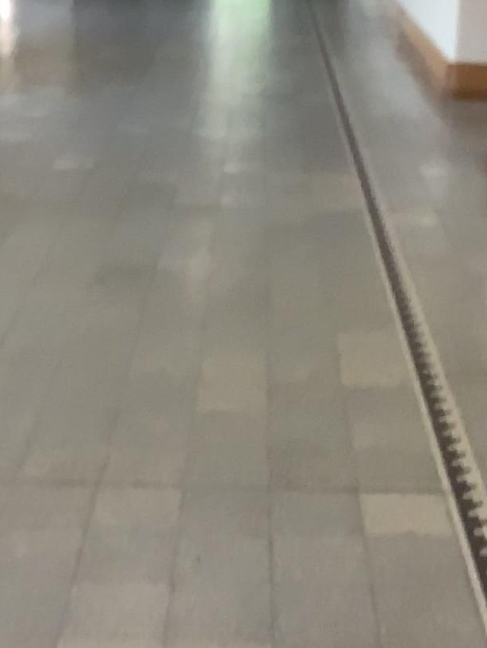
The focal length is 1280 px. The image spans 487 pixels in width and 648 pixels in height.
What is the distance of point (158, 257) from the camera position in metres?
4.64

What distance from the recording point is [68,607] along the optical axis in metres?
2.55

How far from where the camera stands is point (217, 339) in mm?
3898

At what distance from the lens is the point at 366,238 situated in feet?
16.0

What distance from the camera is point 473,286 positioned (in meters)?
4.39

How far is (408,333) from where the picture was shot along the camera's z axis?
13.0 ft

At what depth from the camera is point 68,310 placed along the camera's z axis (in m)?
4.11

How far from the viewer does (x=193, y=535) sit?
2816mm

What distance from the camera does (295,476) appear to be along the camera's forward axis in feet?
10.1
